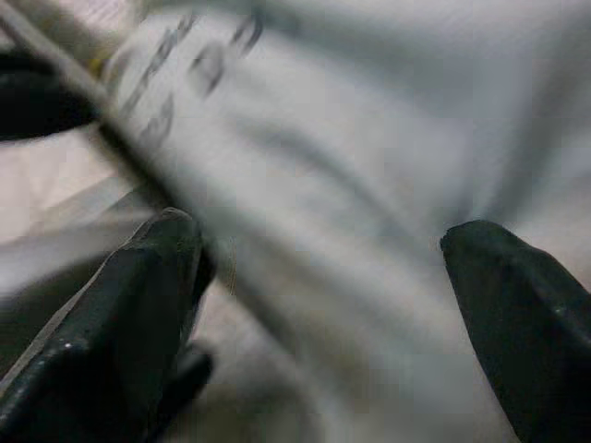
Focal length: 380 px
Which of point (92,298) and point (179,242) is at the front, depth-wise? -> point (92,298)
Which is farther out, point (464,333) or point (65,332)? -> point (464,333)
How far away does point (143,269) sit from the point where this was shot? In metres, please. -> 0.068
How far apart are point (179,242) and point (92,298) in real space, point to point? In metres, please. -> 0.026
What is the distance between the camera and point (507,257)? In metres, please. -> 0.074
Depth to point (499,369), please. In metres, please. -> 0.076
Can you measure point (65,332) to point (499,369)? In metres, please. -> 0.079
